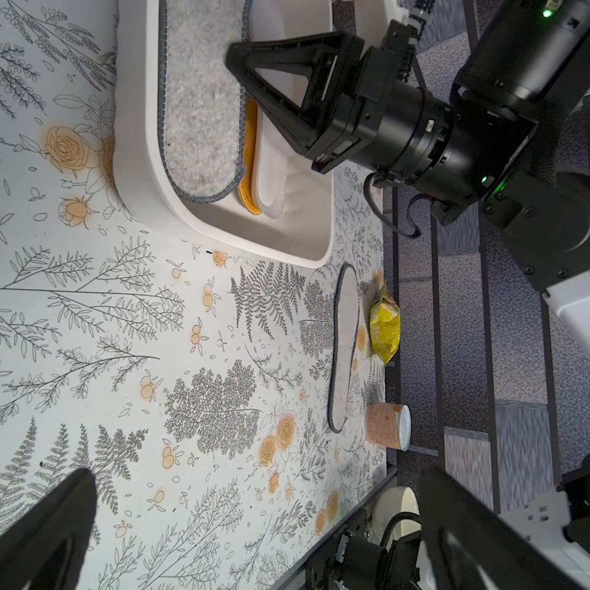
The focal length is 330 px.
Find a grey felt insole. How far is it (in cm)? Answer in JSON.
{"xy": [347, 285], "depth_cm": 57.8}
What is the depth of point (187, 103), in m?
0.219
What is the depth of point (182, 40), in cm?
20.9
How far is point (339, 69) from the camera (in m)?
0.216
